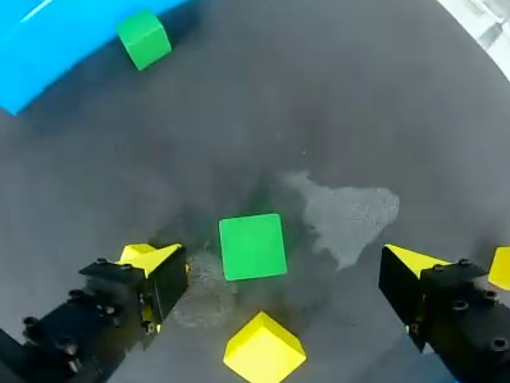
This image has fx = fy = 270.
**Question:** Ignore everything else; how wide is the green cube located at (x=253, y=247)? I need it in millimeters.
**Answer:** 30 millimeters wide.

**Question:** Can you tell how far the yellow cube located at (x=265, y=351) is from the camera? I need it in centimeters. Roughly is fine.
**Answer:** It's about 10 centimeters away.

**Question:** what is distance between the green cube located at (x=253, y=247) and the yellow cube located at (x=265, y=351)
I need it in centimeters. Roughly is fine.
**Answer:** My estimate is 5 centimeters.

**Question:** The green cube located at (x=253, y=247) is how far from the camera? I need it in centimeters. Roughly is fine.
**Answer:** It's about 12 centimeters away.

